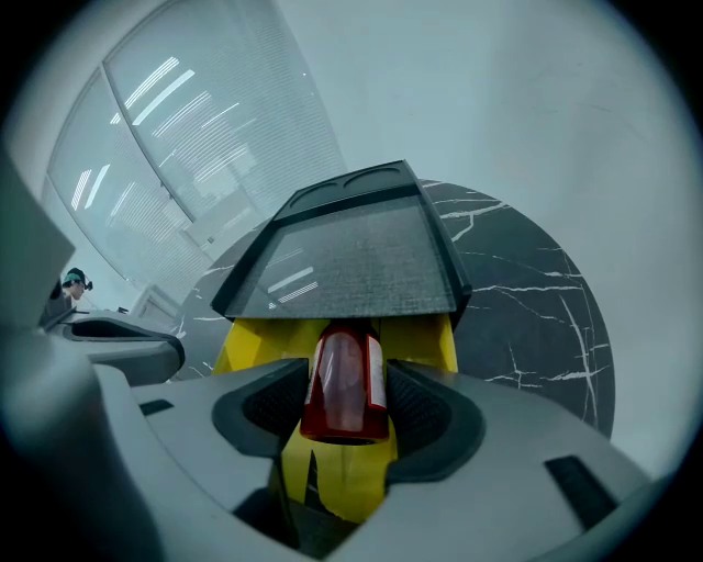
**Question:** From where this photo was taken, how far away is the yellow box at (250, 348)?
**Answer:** 16.1 cm

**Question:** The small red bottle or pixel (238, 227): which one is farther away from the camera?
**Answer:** Pixel (238, 227)

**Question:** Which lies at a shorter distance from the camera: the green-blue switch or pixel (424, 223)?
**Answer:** No green-blue switch in view, so I can't say.

